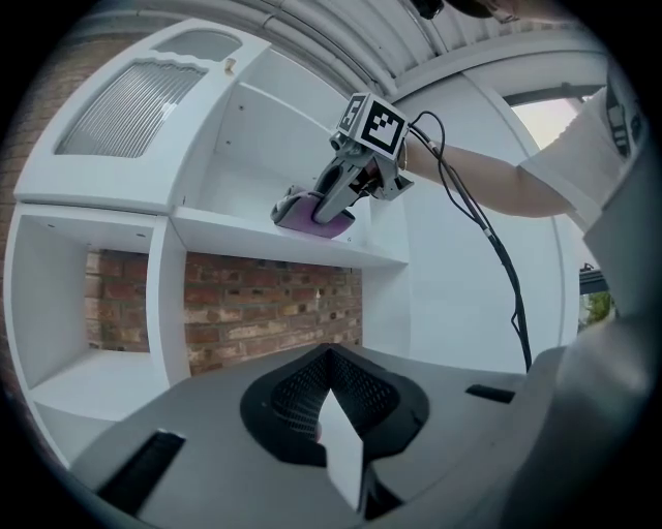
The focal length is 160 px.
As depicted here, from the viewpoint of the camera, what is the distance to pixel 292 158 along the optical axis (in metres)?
0.447

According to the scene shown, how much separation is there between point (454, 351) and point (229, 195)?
3.136ft

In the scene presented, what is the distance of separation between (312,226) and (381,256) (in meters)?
0.272

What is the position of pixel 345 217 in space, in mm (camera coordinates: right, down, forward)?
(25, -78, 258)

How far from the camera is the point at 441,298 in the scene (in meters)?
0.522

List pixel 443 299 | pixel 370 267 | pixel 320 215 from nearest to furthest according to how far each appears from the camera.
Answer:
pixel 320 215 → pixel 443 299 → pixel 370 267

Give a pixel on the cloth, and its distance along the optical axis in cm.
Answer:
(308,219), 23.8 cm

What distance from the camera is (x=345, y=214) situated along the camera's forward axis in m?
0.254

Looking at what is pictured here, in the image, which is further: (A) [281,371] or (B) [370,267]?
(B) [370,267]

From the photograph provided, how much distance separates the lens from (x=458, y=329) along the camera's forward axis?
47.0cm

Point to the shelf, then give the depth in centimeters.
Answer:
(228,230), 20.7 centimeters

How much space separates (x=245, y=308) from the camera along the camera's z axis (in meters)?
0.468

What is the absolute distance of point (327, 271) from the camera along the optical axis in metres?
0.738

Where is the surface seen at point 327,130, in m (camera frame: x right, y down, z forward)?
(-0.010, -0.366, 0.354)

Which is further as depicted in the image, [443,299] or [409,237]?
[409,237]

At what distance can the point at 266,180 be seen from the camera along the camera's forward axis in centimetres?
47.5

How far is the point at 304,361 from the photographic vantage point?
0.271ft

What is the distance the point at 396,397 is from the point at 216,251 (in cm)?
43.1

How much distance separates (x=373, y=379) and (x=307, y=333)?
0.622 m
